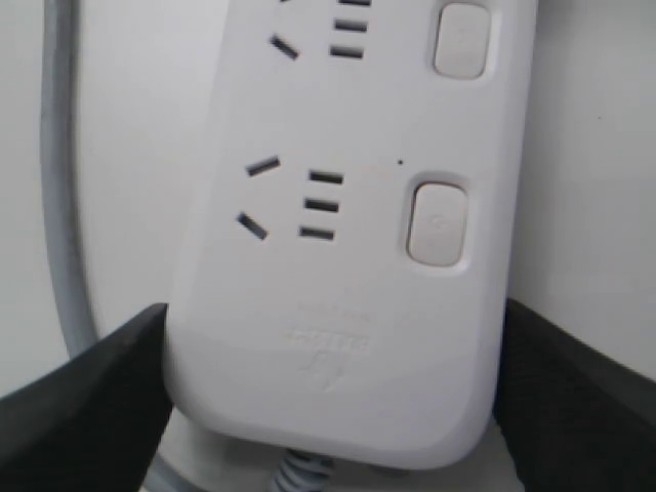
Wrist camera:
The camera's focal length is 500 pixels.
Which is closer: the spot at pixel (599, 280), the power strip at (349, 267)?
=> power strip at (349, 267)
What depth would a depth sensor at the camera report for the spot at pixel (136, 416)? (in meters) Leave out the unit.
=> 0.09
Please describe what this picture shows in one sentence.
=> A close-up view shows a white power strip with slotted sockets and rocker switches, with a dark gripper finger on either side of its lower end and a grey cable running along the left on a light surface.
The spot at pixel (492, 93) nearer to the lens than the spot at pixel (21, 241)? Return a boolean.
=> true
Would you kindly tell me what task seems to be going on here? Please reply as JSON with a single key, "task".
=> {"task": "grasping or positioning a power strip with a gripper"}
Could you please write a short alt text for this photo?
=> A white power strip between two dark gripper fingers on a pale surface.
Estimate the real-world distance between the spot at pixel (326, 171) and the spot at pixel (74, 201). (in meters) Leave out the unit.
=> 0.09
